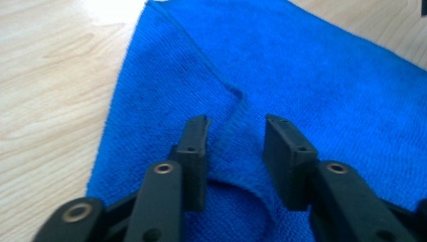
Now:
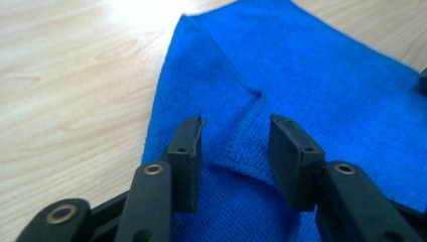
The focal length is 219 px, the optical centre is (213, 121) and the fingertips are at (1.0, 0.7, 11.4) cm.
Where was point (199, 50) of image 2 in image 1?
[170, 42]
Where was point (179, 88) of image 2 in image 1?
[146, 84]
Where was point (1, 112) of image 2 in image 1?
out of view
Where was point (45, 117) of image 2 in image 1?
out of view
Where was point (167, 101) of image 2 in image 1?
[131, 100]
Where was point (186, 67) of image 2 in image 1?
[155, 60]
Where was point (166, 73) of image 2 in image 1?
[133, 67]
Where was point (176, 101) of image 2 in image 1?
[142, 99]
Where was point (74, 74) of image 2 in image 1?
[18, 75]
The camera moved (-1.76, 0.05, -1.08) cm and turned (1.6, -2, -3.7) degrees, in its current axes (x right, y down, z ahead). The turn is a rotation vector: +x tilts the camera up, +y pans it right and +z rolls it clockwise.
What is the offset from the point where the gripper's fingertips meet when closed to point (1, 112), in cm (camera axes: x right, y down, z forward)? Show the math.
Match in image 1: out of view, so can't triangulate
Depth by eye ~ 13.1 cm
Right of the camera = (x - centre x) * depth / focal length = (1 - 213) * 13.1 / 219 = -12.7 cm
Down from the camera = (y - centre y) * depth / focal length = (112 - 121) * 13.1 / 219 = -0.5 cm
From the fingertips = (right, down, depth) - fingertips = (-12.7, -0.5, 13.1) - (1.0, 0.7, 11.4) = (-13.7, -1.2, 1.7) cm
Would closing now pinch that exact spot? no
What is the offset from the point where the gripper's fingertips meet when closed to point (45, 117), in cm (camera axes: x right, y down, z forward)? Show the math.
Match in image 1: out of view, so can't triangulate
Depth by eye ~ 13.1 cm
Right of the camera ~ -10.2 cm
Down from the camera ~ -0.2 cm
From the fingertips = (right, down, depth) - fingertips = (-10.2, -0.2, 13.1) - (1.0, 0.7, 11.4) = (-11.2, -0.9, 1.7) cm
Would closing now pinch that exact spot? no
